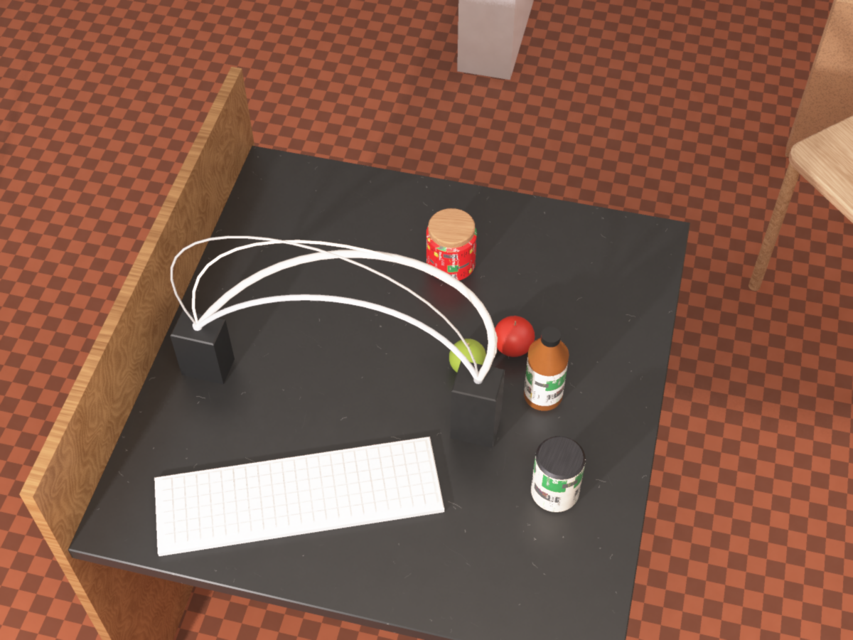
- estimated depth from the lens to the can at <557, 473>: 1.80 m
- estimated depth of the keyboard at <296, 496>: 1.88 m
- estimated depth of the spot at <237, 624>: 2.47 m
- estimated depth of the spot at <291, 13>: 3.59 m
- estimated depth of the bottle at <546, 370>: 1.90 m
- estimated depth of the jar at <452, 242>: 2.07 m
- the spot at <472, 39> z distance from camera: 3.33 m
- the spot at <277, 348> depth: 2.07 m
